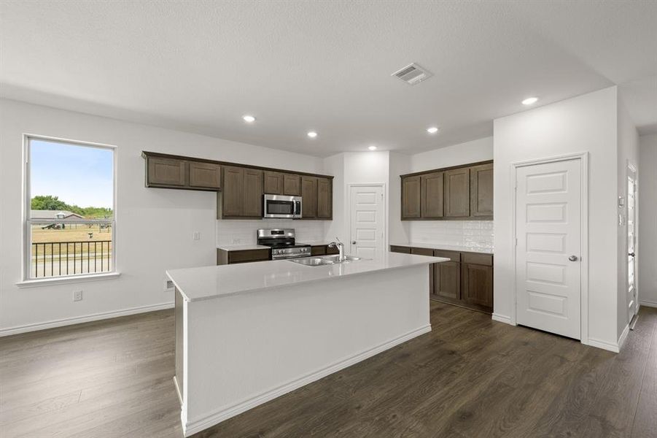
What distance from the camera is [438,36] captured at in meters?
2.15

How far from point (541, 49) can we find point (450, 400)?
2.87 m

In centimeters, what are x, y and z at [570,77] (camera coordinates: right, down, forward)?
(233, -136, 273)

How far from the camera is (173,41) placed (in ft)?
7.24

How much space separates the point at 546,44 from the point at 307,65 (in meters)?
1.94

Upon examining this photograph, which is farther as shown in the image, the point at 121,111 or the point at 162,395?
the point at 121,111

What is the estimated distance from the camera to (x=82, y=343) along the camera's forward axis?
10.1 ft

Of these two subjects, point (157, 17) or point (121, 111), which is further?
point (121, 111)

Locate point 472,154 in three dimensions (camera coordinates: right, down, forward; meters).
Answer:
(2.52, -1.13, 4.98)

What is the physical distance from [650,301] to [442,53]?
525 cm

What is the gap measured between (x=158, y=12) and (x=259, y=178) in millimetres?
3142

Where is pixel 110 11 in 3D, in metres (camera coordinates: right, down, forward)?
(-1.47, -1.40, 1.91)

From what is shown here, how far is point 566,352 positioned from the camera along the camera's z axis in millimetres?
2910

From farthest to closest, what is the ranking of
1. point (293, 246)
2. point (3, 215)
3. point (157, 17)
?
point (293, 246) → point (3, 215) → point (157, 17)

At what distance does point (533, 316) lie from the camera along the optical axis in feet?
11.4

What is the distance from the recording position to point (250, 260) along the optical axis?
4594 mm

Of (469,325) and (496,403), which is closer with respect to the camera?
(496,403)

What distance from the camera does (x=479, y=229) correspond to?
489 centimetres

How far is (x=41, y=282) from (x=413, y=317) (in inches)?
178

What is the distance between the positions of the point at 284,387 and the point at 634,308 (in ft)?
16.0

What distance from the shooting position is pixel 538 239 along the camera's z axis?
11.2ft

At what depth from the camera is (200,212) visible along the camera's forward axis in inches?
184

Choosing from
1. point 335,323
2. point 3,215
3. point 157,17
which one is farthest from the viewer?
point 3,215
